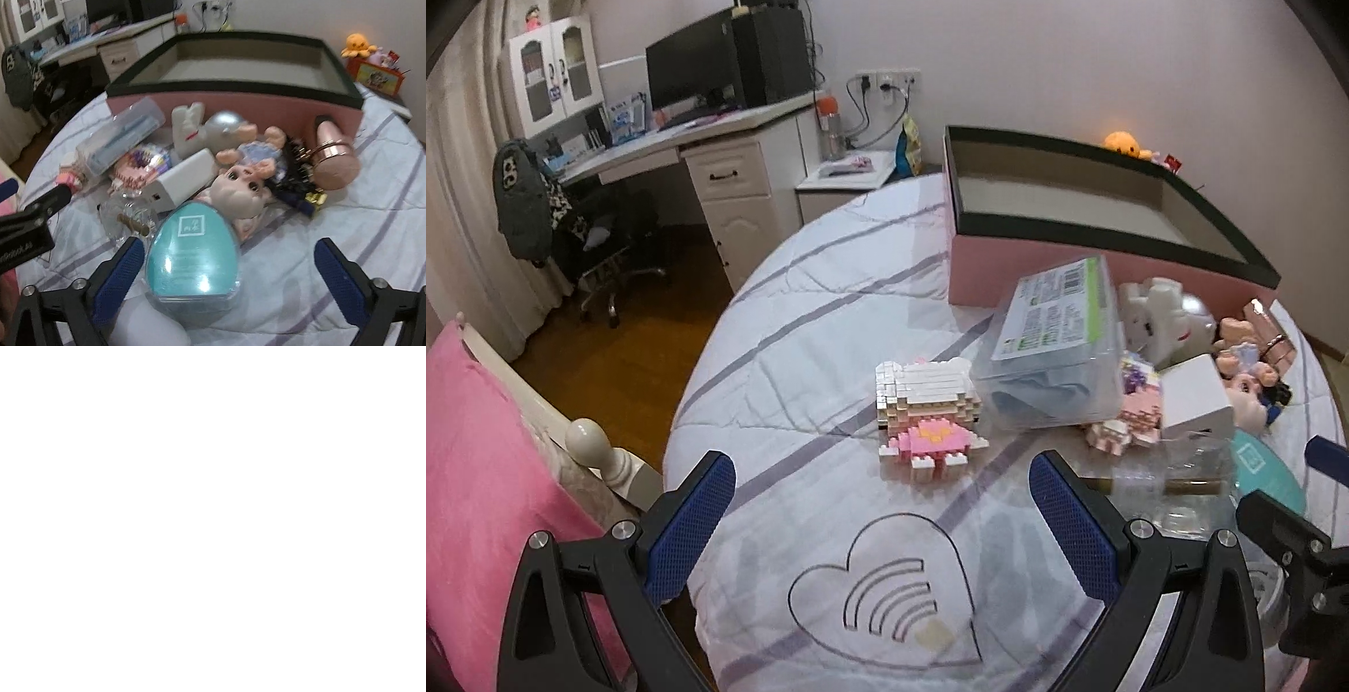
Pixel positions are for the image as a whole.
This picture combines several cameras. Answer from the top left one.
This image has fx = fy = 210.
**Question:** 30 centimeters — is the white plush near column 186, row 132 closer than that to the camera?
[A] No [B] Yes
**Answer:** B

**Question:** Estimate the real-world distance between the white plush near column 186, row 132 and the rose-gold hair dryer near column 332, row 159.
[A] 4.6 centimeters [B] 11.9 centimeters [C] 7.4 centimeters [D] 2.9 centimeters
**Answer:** B

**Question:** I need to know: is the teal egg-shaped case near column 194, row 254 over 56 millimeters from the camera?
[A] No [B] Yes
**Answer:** B

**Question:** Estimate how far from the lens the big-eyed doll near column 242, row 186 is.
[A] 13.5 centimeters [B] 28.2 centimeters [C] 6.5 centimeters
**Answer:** A

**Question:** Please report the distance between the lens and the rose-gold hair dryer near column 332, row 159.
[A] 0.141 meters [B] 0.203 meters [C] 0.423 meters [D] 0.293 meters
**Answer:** A

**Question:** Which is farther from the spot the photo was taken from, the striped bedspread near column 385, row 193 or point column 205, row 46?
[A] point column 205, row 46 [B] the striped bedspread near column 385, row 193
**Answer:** A

